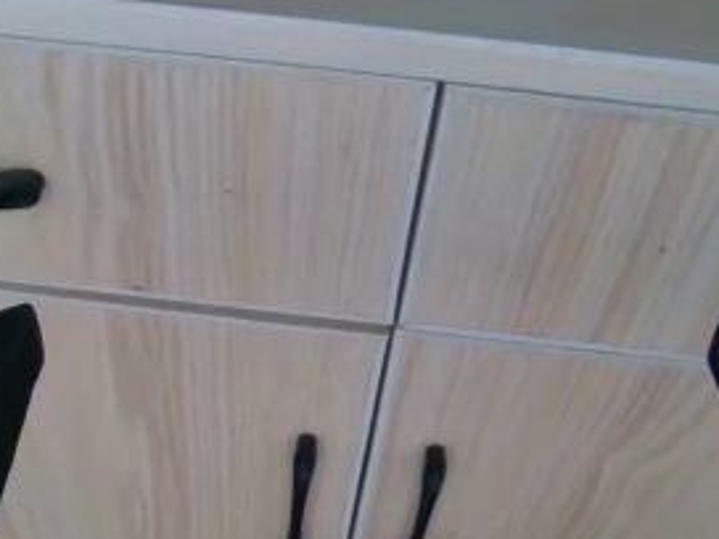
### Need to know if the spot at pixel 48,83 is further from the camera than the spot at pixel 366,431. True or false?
false

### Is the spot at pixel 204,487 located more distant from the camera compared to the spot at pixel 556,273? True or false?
true

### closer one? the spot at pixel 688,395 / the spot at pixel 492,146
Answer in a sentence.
Comparing the spot at pixel 688,395 with the spot at pixel 492,146, the nearer to the camera is the spot at pixel 492,146.

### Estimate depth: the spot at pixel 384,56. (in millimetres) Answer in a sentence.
The image puts the spot at pixel 384,56 at a depth of 318 mm.

